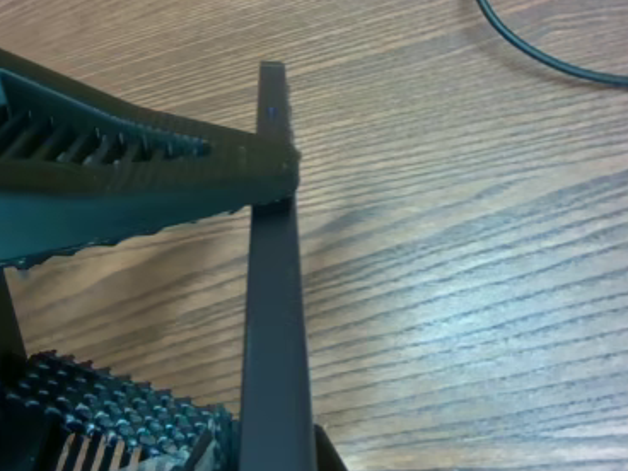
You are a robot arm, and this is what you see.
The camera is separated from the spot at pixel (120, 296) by 0.308 meters.
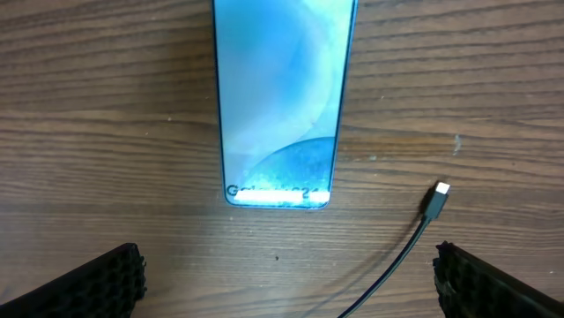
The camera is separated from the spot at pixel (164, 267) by 0.247 meters.
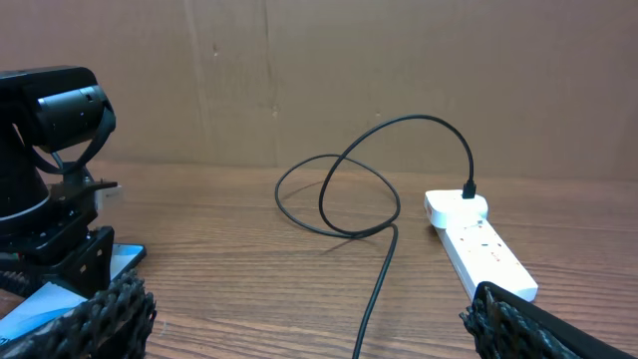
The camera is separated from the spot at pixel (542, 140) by 0.559 meters.
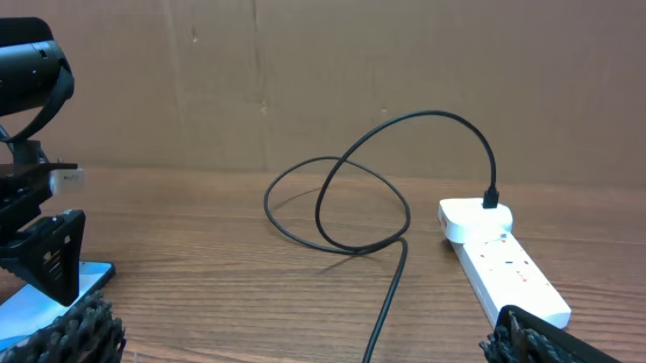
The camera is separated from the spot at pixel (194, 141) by 0.651 meters.
